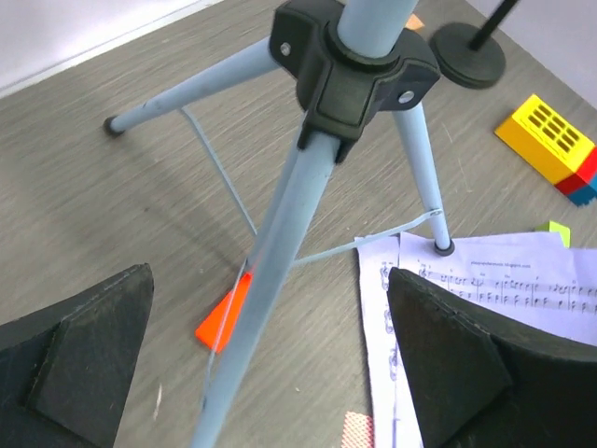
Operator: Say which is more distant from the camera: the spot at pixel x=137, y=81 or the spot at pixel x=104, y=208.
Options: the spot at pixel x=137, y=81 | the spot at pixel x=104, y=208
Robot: the spot at pixel x=137, y=81
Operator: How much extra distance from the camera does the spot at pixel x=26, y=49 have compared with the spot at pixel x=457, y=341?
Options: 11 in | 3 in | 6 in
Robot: 11 in
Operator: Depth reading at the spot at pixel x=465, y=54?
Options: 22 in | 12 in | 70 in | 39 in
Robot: 22 in
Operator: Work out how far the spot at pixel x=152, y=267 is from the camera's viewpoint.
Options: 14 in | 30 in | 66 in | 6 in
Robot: 14 in
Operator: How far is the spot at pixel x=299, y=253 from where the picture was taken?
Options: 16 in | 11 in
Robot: 16 in
